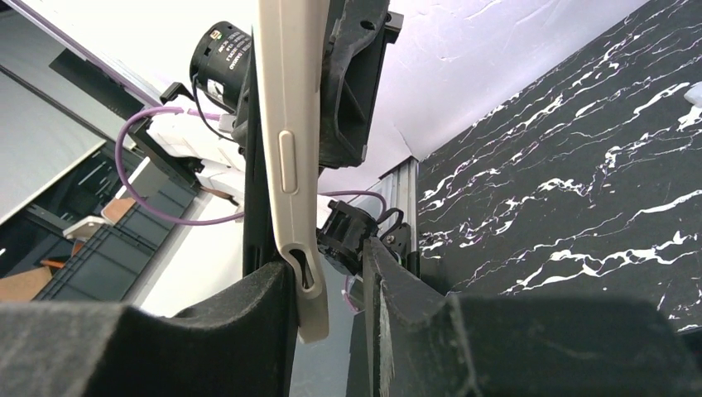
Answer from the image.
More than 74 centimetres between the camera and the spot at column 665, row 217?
nope

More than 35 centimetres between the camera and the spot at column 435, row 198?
yep

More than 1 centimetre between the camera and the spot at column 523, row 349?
yep

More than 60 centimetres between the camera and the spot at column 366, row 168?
yep

